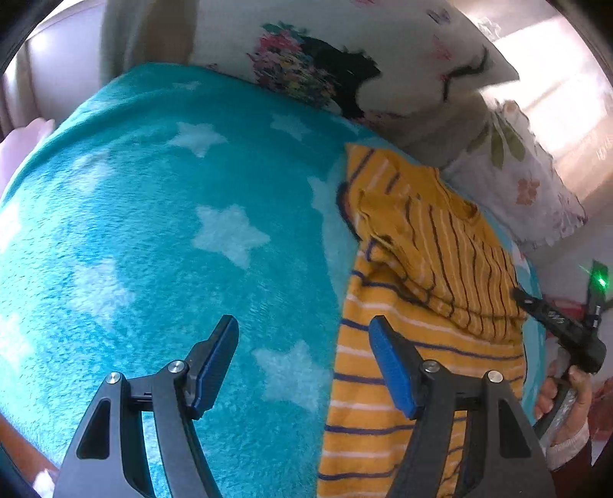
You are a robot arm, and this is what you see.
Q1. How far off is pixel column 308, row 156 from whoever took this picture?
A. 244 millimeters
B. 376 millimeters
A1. A.

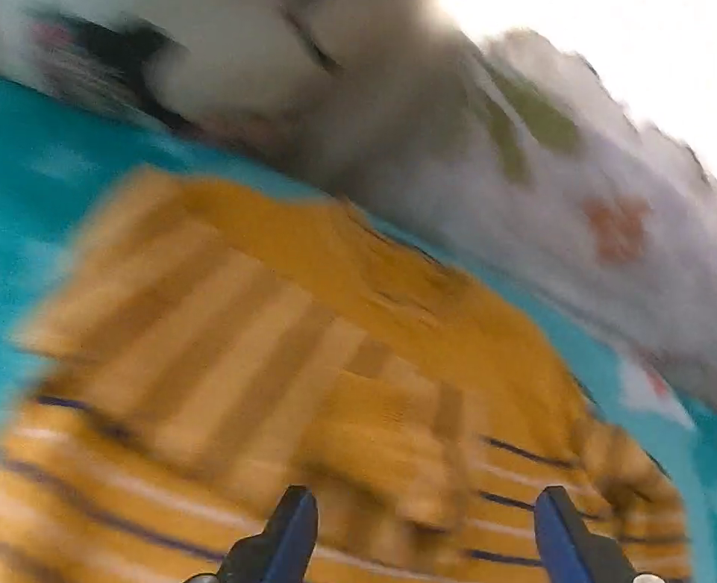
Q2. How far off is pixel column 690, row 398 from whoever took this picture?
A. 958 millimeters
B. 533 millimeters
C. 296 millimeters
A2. B.

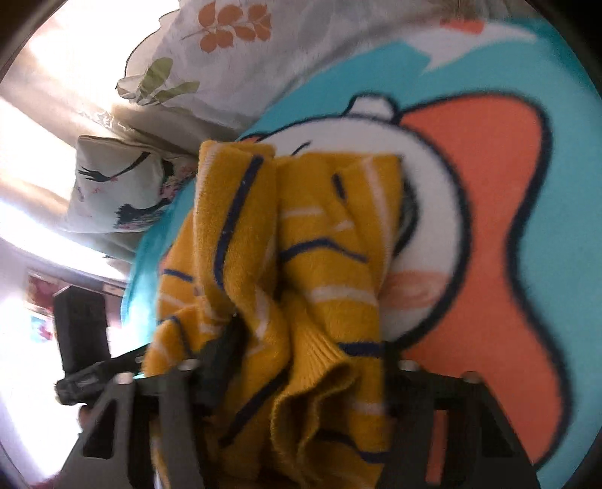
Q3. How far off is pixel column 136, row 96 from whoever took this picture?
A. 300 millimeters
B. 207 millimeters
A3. B.

